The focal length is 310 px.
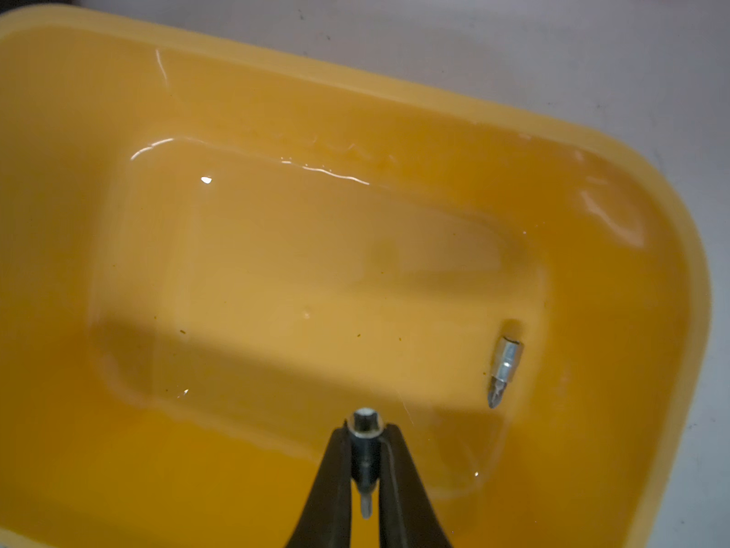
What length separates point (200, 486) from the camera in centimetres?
13.6

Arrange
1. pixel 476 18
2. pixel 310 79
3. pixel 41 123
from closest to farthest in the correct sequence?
pixel 310 79
pixel 41 123
pixel 476 18

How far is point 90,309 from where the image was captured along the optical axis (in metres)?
0.16

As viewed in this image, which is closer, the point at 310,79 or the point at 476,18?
the point at 310,79

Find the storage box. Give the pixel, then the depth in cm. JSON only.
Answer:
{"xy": [401, 94], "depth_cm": 8.5}

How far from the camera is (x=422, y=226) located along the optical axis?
5.76 inches

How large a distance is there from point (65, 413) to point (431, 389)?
0.568 ft

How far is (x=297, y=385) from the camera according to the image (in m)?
0.16

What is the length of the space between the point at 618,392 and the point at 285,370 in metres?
0.14

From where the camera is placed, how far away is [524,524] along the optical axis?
0.412 feet

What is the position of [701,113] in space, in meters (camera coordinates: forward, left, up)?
(0.140, -0.154, 0.068)

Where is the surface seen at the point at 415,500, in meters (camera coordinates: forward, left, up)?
(0.069, -0.011, -0.047)

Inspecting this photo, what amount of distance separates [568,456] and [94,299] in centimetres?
22.4

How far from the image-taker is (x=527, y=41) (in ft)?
0.47

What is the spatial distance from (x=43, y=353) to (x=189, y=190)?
0.09 meters

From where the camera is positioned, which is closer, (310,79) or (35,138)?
(310,79)

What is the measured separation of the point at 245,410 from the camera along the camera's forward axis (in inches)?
6.34

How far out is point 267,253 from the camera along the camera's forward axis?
0.502 feet
